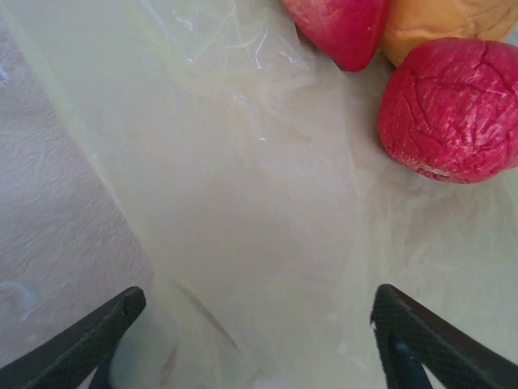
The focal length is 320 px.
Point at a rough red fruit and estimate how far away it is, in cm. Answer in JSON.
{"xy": [448, 117], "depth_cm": 12.8}
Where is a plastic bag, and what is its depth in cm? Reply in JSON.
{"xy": [231, 142], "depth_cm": 14.0}
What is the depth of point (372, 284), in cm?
15.0
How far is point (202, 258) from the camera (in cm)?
12.3
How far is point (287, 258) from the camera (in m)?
0.136
